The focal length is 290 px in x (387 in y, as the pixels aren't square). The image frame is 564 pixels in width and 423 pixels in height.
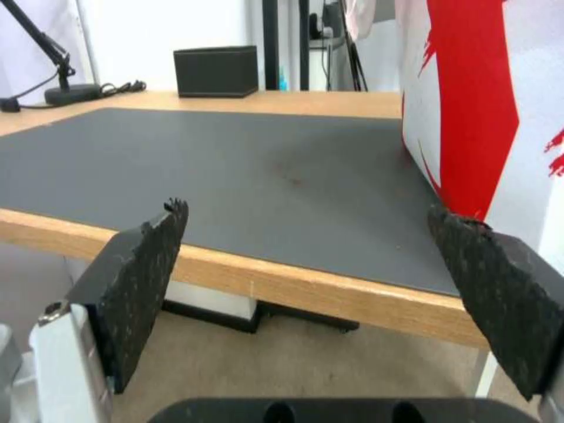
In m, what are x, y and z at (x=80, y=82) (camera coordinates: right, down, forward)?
(-0.717, -0.350, 0.995)

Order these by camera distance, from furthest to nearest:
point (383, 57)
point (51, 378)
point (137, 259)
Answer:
point (383, 57) > point (137, 259) > point (51, 378)

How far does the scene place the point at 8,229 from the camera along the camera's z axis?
322mm

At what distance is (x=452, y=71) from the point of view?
0.20 m

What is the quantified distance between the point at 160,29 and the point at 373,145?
0.79 meters

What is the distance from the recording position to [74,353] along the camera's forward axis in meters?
0.07

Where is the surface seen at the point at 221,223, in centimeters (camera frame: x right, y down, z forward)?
(-6.2, 0.6, 28.5)

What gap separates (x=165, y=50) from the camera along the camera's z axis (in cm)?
92.0

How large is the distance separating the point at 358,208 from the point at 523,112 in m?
0.15

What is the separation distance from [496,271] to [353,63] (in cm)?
285.4

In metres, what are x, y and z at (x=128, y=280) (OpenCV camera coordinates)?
(-0.047, 0.015, 0.086)

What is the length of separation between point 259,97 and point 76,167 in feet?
1.53

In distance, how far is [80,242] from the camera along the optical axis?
0.958 ft

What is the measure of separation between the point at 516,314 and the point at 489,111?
134mm

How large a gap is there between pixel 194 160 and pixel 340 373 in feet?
2.97

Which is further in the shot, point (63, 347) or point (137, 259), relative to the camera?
point (137, 259)

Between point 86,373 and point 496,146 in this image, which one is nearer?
point 86,373

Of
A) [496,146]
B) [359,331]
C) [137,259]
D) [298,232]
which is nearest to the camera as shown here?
[137,259]

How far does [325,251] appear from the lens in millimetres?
244

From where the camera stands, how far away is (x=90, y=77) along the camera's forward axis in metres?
0.99

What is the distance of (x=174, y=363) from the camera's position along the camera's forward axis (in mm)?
1148

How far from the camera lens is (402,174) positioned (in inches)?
13.91
